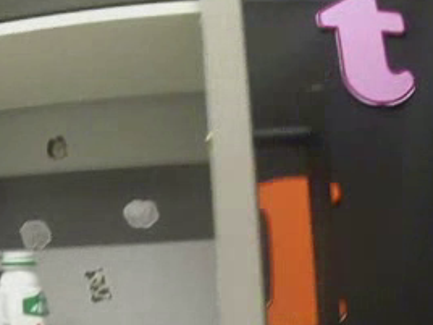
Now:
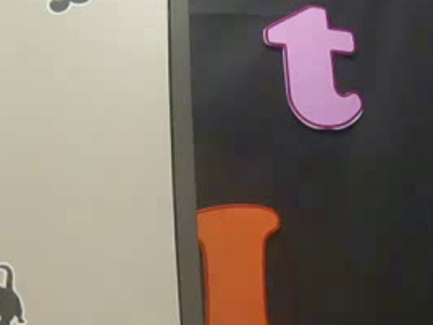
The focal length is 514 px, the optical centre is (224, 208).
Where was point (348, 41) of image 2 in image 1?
[397, 22]
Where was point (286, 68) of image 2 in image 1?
[340, 49]
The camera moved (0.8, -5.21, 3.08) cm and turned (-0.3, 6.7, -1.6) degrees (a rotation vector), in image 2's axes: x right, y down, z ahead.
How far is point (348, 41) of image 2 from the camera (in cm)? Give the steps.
Same point in image 1: (397, 22)
Lens distortion: too large to triangulate
Depth by eye ≈ 95.6 cm
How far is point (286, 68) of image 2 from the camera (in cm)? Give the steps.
Same point in image 1: (340, 49)
Lens distortion: too large to triangulate
Depth by eye ≈ 93.0 cm
